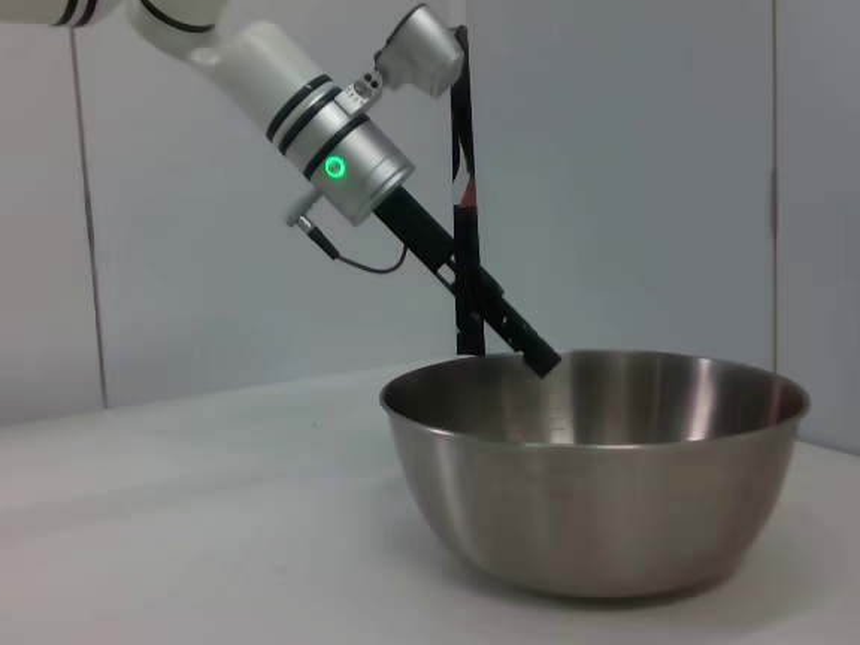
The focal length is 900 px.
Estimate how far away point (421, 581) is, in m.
0.472
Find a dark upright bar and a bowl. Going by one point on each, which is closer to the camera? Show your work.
Dark upright bar: at (468, 182), depth: about 105.0 cm
Bowl: at (606, 496), depth: about 39.8 cm
Depths: 39.8 < 105.0
Closer to the camera: bowl
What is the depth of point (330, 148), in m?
0.547
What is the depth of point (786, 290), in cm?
67.5
